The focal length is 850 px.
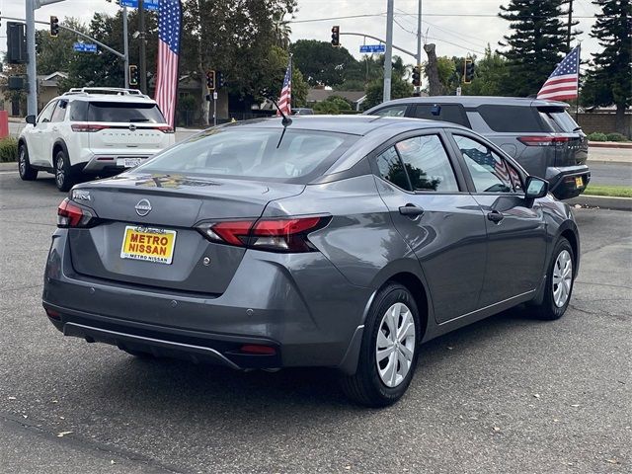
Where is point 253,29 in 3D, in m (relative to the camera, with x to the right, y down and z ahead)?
(-4.68, -15.52, 63.78)

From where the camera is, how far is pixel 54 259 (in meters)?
4.68

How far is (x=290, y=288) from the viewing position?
4.08m

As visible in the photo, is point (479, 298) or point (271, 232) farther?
point (479, 298)

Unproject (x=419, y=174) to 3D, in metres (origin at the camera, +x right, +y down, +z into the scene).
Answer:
(0.63, -0.38, 5.23)

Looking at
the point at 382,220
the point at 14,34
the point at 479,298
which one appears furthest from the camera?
the point at 14,34

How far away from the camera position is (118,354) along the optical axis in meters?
5.64

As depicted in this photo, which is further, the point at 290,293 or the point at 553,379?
the point at 553,379

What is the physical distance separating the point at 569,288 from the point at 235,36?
58.5 m

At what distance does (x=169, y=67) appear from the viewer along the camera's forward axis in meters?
18.2

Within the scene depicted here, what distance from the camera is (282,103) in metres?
26.1

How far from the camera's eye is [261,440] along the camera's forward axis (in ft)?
13.8

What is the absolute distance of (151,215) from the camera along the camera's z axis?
4289 mm

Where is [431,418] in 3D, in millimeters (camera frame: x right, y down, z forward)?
(615, 969, 4570)

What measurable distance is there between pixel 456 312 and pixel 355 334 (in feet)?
3.94

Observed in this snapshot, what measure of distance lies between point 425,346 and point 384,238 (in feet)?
5.49

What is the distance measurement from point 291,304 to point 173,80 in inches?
579

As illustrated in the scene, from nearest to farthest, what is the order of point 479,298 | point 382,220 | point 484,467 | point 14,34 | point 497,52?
1. point 484,467
2. point 382,220
3. point 479,298
4. point 14,34
5. point 497,52

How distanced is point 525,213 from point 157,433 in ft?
10.5

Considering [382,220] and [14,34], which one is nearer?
[382,220]

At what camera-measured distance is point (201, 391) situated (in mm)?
4918

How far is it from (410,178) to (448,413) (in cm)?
141

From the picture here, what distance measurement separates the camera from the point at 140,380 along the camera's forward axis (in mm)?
5117
